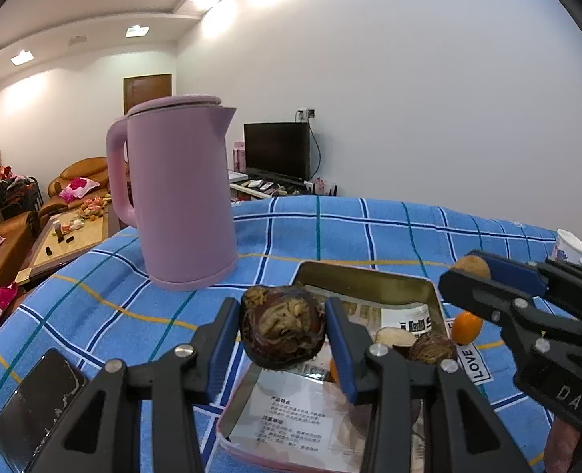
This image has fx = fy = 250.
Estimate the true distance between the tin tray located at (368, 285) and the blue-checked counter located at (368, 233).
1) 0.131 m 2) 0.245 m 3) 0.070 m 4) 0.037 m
1
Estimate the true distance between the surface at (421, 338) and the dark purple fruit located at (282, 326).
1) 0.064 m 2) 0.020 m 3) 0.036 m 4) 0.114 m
4
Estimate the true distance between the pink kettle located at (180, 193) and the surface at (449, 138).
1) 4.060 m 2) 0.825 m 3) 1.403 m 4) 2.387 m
3
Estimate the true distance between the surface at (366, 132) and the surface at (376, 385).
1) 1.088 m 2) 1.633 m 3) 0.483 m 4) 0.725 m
2
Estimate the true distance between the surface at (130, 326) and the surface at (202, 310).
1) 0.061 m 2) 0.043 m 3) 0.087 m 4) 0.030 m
3
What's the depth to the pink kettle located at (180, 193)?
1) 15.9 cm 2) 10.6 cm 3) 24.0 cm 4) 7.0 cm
3
